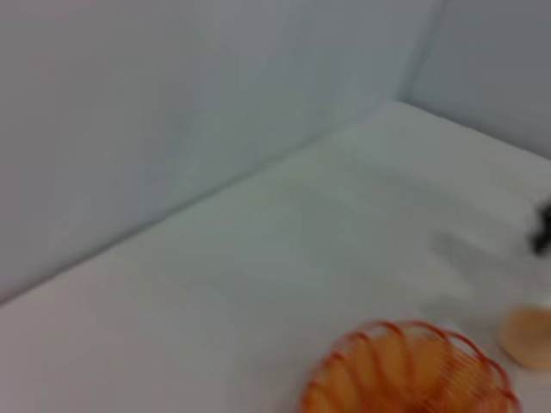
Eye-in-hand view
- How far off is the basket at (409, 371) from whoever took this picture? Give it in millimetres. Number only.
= 422
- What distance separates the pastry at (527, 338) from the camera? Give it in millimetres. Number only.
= 479
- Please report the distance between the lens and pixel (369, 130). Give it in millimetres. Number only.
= 816
